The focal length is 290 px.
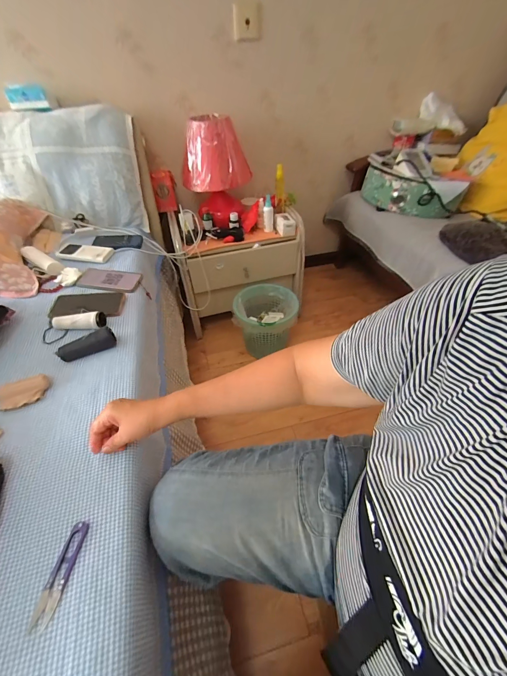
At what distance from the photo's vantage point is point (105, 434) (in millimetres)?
449

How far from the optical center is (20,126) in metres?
0.864

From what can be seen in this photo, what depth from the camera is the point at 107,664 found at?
1.087 ft

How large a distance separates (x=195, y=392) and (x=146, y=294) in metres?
0.471

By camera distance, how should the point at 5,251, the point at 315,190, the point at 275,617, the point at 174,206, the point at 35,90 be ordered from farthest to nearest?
the point at 315,190 → the point at 174,206 → the point at 35,90 → the point at 5,251 → the point at 275,617

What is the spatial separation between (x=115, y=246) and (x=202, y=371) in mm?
550

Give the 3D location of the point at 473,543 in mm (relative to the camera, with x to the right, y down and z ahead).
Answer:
(160, 149, 209)

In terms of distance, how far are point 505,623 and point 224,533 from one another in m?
0.299

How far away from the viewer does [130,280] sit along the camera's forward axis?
77.5cm

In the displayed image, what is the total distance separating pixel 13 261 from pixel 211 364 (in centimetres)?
71.0

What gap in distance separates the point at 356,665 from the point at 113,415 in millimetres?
410

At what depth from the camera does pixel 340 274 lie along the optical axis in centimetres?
170.0

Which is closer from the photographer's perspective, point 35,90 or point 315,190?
point 35,90

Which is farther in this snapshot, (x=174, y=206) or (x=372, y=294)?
(x=372, y=294)

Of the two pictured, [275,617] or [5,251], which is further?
[5,251]

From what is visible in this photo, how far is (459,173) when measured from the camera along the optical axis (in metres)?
1.159

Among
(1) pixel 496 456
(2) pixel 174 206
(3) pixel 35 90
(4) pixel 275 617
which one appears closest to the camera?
(1) pixel 496 456

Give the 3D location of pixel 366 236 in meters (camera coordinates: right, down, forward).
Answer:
(0.468, -0.424, 1.199)

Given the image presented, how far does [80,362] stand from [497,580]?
0.651 m

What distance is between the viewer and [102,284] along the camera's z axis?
0.765m

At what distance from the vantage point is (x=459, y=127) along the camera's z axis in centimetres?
122.6

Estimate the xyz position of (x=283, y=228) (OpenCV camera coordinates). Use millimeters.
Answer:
(117, -421, 1108)

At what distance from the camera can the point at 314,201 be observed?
1.480m
